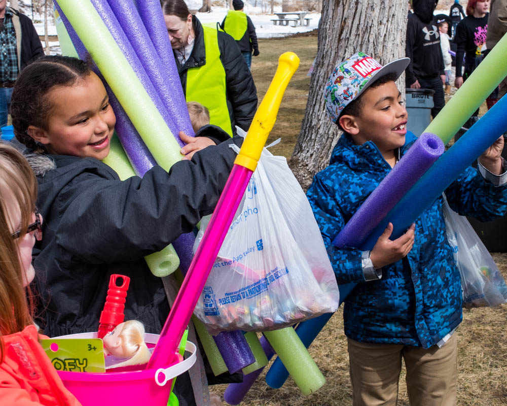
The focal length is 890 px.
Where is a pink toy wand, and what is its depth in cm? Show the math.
Position in the image: (222, 214)
Opposite edges: (156, 367), (291, 52)
Size in pixels = sqrt((291 - 156)^2 + (367 - 52)^2) = 343 px
Actual size: about 69.3 cm
Depth = focal length * actual size / size in pixels = 890 * 69.3 / 343 = 179.8 cm
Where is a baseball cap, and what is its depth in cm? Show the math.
Position in the image: (355, 80)
Opposite edges: (325, 99), (408, 58)
Size in pixels = sqrt((408 - 325)^2 + (99 - 58)^2) = 93 px
Actual size: about 25.5 cm
Depth = focal length * actual size / size in pixels = 890 * 25.5 / 93 = 244.0 cm
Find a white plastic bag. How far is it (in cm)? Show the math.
Position in the image: (268, 259)
Opposite edges: (254, 329), (285, 159)
Size in pixels = sqrt((285 - 254)^2 + (329 - 159)^2) = 173 px
Actual size: about 39.9 cm
Depth = focal length * actual size / size in pixels = 890 * 39.9 / 173 = 205.3 cm
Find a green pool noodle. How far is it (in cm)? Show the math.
Position in the image: (126, 172)
Opposite edges: (111, 138), (168, 274)
Size in pixels = sqrt((168 - 111)^2 + (274 - 138)^2) = 147 px
Actual size: about 32.9 cm
Depth = focal length * actual size / size in pixels = 890 * 32.9 / 147 = 199.2 cm
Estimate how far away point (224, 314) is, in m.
2.027
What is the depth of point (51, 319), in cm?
200.5
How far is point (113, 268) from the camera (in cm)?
198.3
